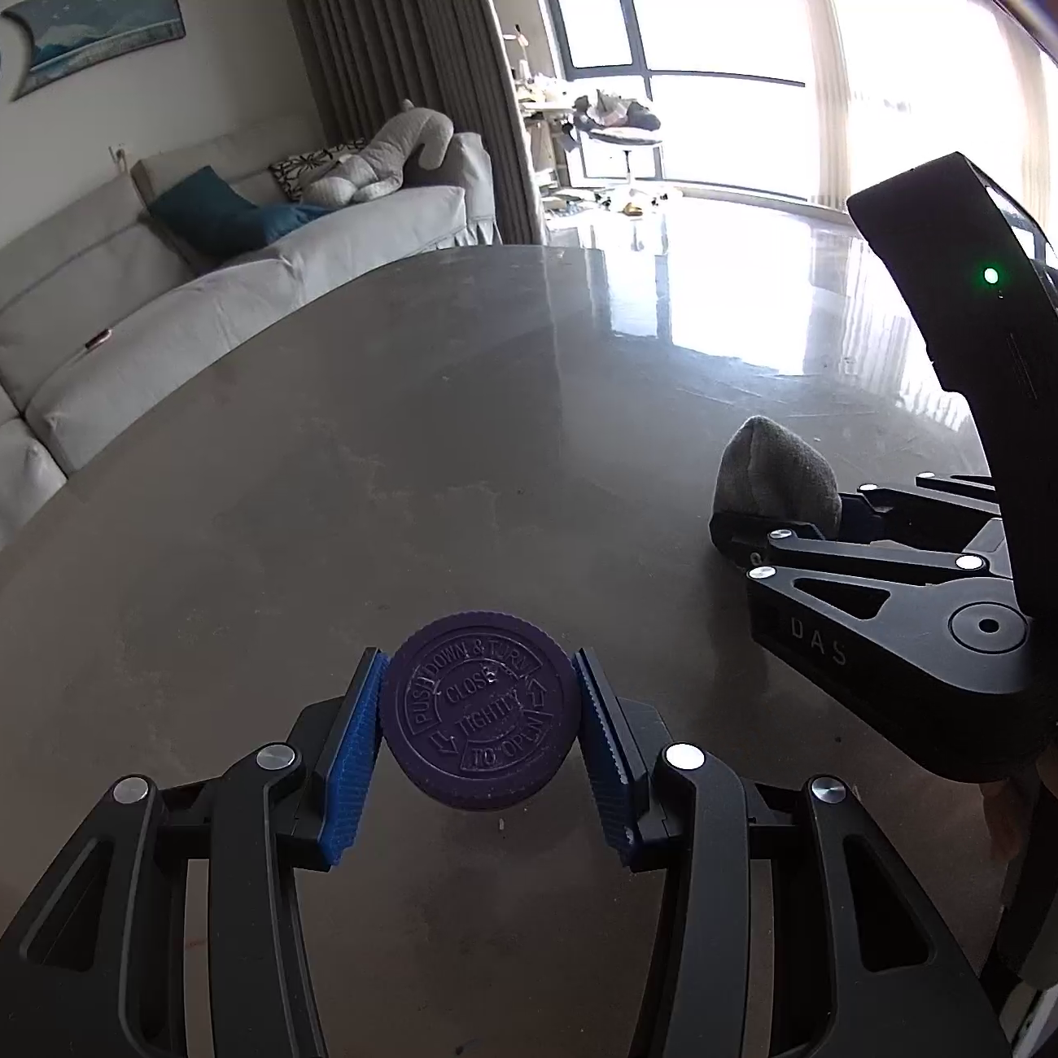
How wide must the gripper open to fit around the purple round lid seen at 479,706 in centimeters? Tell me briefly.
Roughly 4.4cm.
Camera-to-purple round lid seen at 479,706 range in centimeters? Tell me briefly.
The purple round lid seen at 479,706 sits about 10.4cm away.
